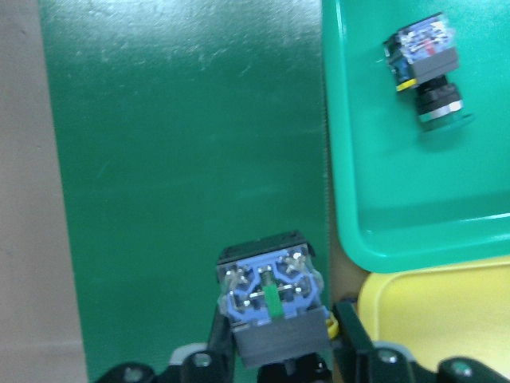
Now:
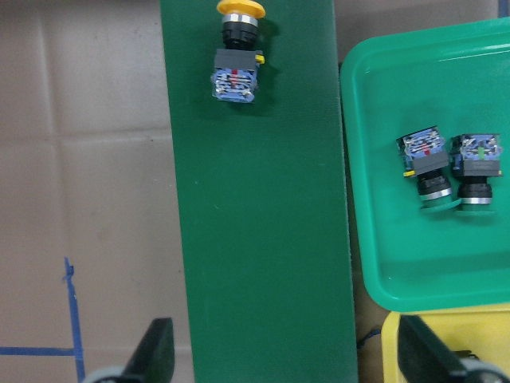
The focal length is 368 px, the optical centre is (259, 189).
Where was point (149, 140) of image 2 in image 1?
[17, 32]
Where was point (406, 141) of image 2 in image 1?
[401, 38]
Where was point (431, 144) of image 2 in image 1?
[436, 39]
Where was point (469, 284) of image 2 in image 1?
[471, 234]
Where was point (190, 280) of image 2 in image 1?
[78, 239]
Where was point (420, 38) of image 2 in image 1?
out of view
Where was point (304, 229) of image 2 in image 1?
[259, 153]
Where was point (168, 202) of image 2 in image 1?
[52, 130]
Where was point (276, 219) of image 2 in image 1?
[217, 137]
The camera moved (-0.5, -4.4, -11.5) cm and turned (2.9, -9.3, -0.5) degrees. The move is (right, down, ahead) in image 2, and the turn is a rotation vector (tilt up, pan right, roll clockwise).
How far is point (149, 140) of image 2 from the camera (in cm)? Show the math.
Same point in image 1: (17, 32)
Lens distortion: small
With the camera's turn undone = (17, 32) rotated by (-2.9, 9.3, 0.5) degrees = (100, 64)
Shift in y = 64 - 140 = -76 px
Pixels from centre = 64 - 189 = -125 px
Depth = (focal length × move down - pixels from centre × move ahead) / shift = (368 × (-4.4) - (-125) × (-11.5)) / (-76) = (-1619.2 - 1437.5) / (-76) = -3056.7 / (-76) = 40.2 cm
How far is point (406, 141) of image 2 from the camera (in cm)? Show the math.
Same point in image 1: (401, 38)
Lens distortion: small
With the camera's turn undone = (401, 38) rotated by (-2.9, 9.3, 0.5) degrees = (472, 50)
Shift in y = 50 - 141 = -91 px
Pixels from centre = 50 - 189 = -139 px
Depth = (focal length × move down - pixels from centre × move ahead) / shift = (368 × (-4.4) - (-139) × (-11.5)) / (-91) = (-1619.2 - 1598.5) / (-91) = -3217.7 / (-91) = 35.4 cm
